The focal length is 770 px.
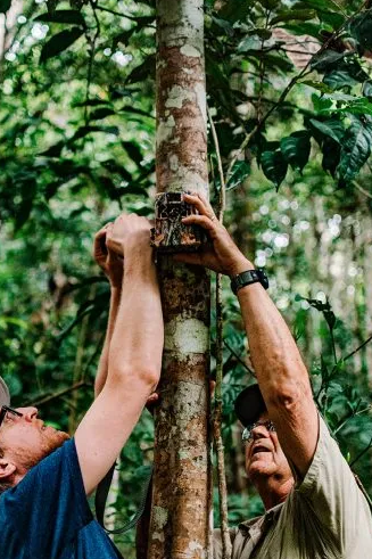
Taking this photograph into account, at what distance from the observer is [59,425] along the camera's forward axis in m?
5.29

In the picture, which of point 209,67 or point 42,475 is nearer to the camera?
point 42,475

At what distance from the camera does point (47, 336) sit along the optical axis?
6579mm

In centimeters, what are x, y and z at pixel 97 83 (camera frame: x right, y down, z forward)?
(-62, -135, 541)

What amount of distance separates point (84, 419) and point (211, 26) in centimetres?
171

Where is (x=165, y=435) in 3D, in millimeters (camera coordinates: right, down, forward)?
(-54, 417, 2031)

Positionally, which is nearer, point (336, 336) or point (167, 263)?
point (167, 263)

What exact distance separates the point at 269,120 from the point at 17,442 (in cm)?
287

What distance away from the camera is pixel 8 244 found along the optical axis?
1157 centimetres

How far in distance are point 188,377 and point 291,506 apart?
0.53m

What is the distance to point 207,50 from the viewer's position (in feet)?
9.96

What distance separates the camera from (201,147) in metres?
2.27

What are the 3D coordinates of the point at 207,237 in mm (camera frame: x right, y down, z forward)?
(59, -115, 2137)

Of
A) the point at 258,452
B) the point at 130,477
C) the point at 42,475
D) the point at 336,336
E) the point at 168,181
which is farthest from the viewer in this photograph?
the point at 130,477

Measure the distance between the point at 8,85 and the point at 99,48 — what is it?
458 cm

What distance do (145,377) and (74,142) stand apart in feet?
8.57

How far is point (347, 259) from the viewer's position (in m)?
11.1

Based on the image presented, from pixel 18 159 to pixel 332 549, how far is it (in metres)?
5.32

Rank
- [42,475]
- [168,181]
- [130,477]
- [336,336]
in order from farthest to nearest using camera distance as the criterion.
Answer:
[130,477] → [336,336] → [168,181] → [42,475]

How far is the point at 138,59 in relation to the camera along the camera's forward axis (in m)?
5.88

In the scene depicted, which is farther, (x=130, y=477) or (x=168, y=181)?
(x=130, y=477)

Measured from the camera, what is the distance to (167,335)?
210 cm

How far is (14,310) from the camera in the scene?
8.38 metres
